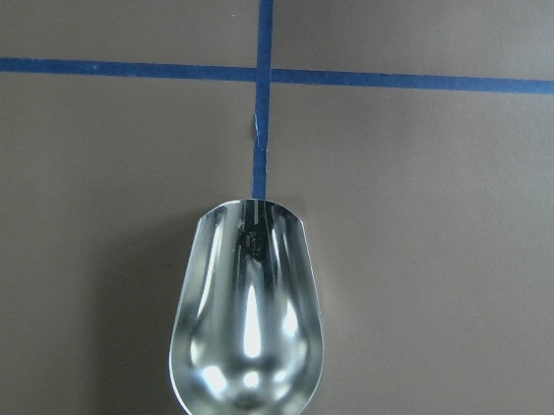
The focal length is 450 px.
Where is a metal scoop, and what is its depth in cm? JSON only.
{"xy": [248, 341], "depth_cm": 30.4}
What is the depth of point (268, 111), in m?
0.327
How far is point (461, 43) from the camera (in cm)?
33.3
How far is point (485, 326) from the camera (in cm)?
33.6
